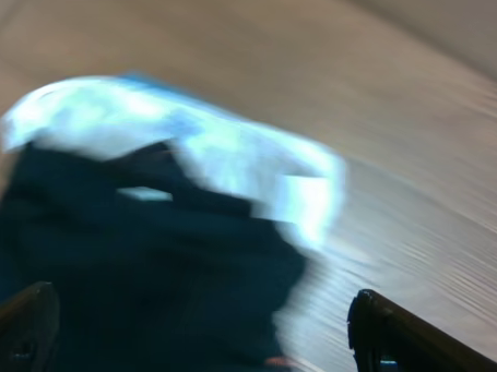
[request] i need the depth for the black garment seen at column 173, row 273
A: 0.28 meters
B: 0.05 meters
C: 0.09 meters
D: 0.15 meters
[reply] A
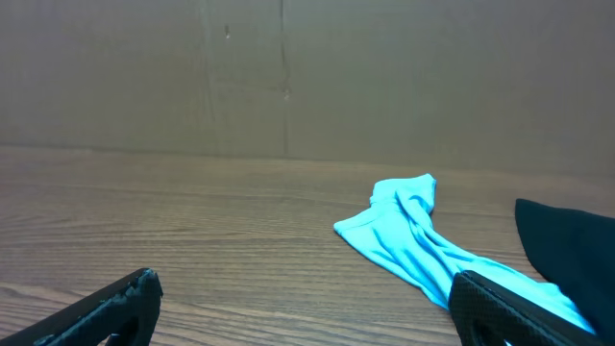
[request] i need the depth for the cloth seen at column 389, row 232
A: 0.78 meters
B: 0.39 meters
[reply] B
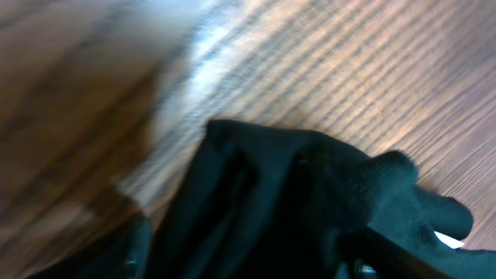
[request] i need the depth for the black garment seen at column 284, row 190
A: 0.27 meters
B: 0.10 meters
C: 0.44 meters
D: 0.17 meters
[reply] B
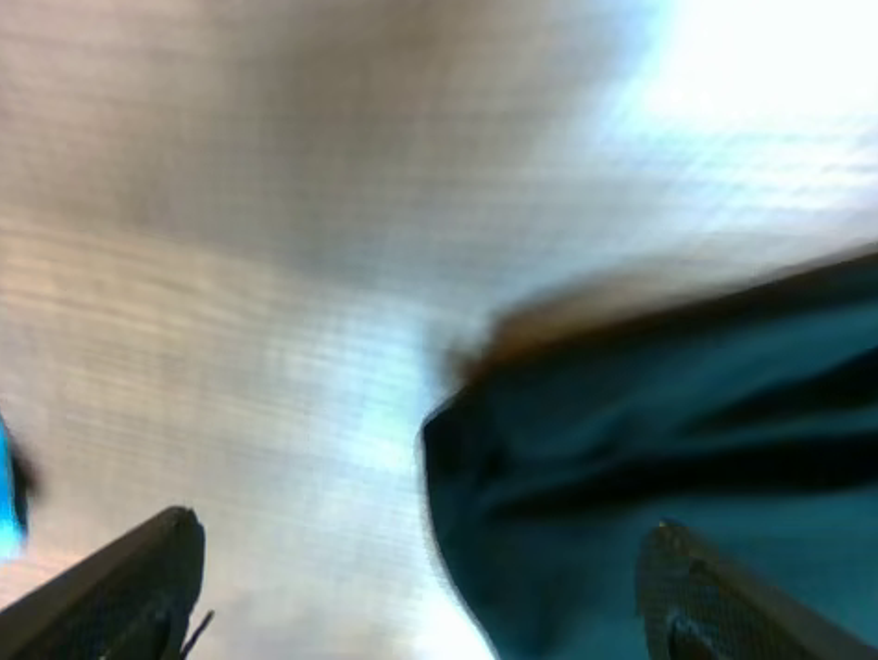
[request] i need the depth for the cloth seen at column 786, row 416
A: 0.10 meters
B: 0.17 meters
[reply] B
